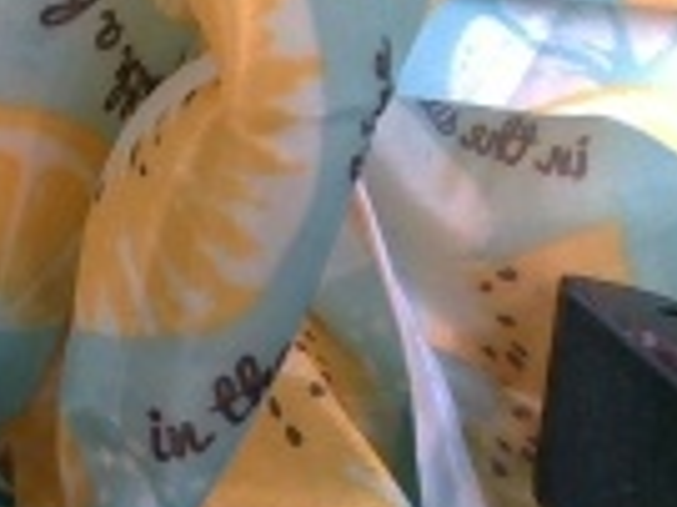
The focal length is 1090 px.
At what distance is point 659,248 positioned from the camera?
0.10 metres

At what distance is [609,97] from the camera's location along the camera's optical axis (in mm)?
119

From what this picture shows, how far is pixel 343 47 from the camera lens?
0.07 meters

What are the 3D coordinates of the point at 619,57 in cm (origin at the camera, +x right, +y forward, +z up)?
(2.9, 12.2, 2.0)

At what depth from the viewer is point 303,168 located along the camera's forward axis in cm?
6.6

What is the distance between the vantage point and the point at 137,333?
6.9cm

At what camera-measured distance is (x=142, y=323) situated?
0.224ft

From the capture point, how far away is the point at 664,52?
123 millimetres

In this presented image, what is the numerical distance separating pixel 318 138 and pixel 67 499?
0.103 feet

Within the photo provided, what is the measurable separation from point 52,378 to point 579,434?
4.0 cm

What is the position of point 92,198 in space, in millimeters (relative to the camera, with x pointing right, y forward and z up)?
(-17, 72, 4)

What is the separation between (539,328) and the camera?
9.7cm

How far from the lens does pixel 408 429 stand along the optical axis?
0.303 feet

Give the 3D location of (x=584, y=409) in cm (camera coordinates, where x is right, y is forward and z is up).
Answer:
(1.8, 8.5, -1.2)
